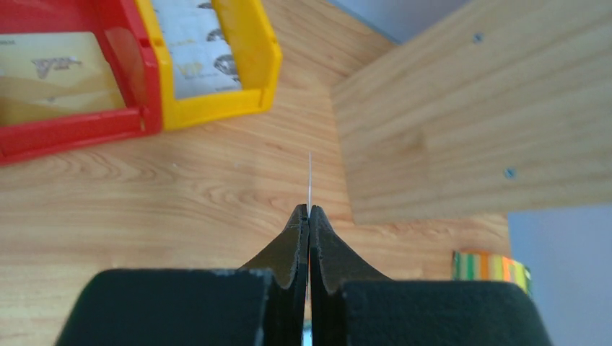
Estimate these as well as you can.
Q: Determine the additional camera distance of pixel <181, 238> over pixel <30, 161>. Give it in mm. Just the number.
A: 56
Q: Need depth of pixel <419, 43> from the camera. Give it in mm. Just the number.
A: 338
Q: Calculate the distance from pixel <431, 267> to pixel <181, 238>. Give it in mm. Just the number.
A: 405
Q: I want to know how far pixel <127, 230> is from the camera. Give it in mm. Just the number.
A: 271
